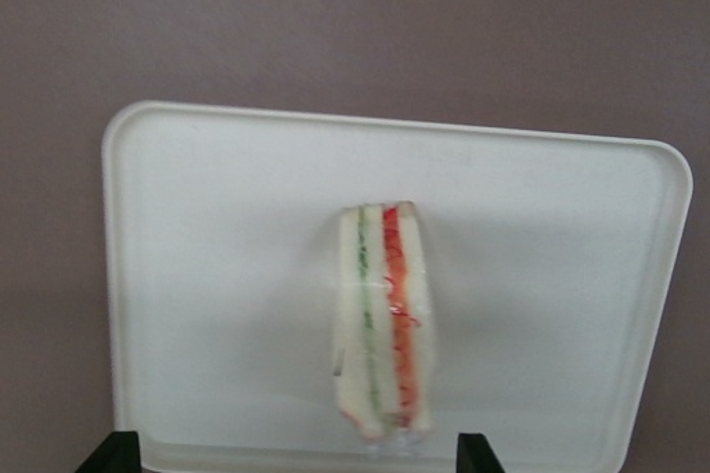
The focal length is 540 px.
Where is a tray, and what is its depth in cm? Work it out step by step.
Pixel: (552, 231)
Opposite edges: (110, 283), (658, 324)
Size in the image = √((658 - 110)² + (324 - 283)²) = 550 px
Actual size ≈ 38.4 cm
Distance = focal length × actual size / size in the image = 540 × 38.4 / 550 = 37.7 cm
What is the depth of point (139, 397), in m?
0.391
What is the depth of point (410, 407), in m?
0.286
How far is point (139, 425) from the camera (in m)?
0.397
